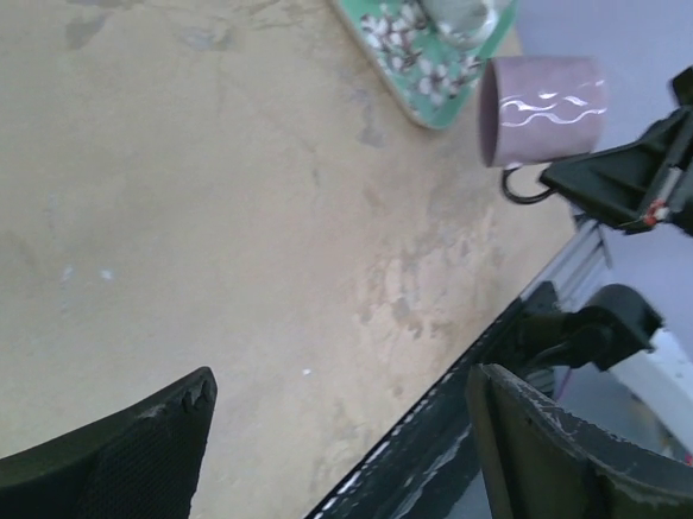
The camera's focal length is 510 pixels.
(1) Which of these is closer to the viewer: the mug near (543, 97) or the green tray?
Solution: the mug
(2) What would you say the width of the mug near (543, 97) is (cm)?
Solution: 11.0 centimetres
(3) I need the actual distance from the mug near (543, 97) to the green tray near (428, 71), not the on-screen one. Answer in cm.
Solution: 19.4 centimetres
